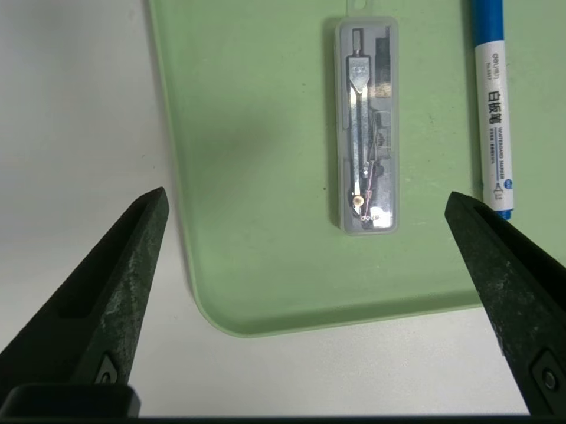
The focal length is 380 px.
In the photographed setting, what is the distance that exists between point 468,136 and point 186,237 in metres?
0.187

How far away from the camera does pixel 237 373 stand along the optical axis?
0.828 feet

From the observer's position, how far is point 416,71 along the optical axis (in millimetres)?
232

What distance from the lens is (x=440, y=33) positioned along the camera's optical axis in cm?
23.0

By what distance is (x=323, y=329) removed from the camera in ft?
0.827

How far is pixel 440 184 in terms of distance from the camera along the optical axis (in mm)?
243

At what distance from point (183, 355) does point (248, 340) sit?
4.4 cm

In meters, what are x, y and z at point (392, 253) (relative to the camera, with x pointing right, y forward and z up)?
(0.071, 0.247, -0.027)

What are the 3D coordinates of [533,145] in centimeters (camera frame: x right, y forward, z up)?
(16.0, 24.3, 4.2)

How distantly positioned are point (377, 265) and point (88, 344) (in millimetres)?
204

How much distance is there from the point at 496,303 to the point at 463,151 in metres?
0.168

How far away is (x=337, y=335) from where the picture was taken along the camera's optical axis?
0.254m

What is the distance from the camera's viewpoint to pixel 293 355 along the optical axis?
253 millimetres

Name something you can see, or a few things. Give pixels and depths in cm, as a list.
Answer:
- green tray (254, 265): 24.2 cm

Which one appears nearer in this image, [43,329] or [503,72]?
[43,329]

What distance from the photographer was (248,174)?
23.4 centimetres

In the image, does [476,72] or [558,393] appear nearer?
[558,393]

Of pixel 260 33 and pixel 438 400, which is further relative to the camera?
pixel 438 400
